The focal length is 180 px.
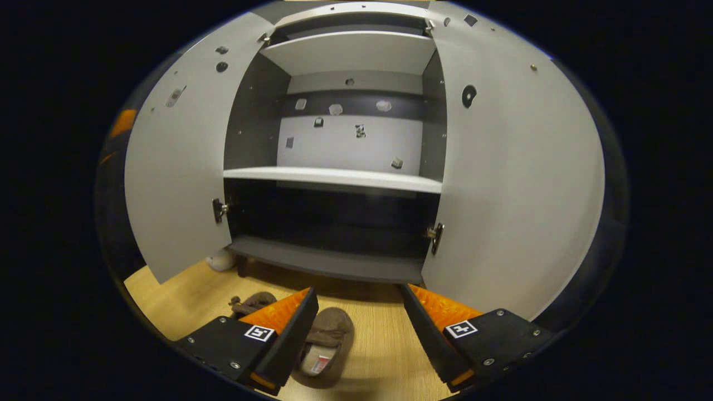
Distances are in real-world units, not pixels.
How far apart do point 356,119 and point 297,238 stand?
0.45 meters

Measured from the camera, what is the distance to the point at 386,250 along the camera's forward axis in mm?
401

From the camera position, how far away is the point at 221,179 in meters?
0.32

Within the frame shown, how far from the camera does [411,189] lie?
0.897ft

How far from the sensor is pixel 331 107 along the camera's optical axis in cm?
51.4

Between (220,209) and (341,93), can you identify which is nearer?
(220,209)

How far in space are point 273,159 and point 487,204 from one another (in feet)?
2.02

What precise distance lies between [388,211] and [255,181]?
415 mm

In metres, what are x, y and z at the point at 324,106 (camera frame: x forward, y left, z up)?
(0.514, 0.112, 0.378)

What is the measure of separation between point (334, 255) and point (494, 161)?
1.122 ft

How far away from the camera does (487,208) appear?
0.511 feet

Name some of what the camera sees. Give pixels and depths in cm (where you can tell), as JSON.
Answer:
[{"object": "wooden floor", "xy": [384, 356]}, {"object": "dark bottom shelf", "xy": [328, 262], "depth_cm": 33.6}, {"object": "shoe cabinet", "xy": [334, 178], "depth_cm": 28.3}]

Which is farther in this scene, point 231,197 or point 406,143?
point 406,143

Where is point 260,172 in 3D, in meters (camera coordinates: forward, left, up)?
(0.291, 0.180, 0.068)

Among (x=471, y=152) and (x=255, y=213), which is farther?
(x=255, y=213)

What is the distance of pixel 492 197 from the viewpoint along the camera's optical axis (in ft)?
0.48

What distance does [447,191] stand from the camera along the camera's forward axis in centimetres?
25.2

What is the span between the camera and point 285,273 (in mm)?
428
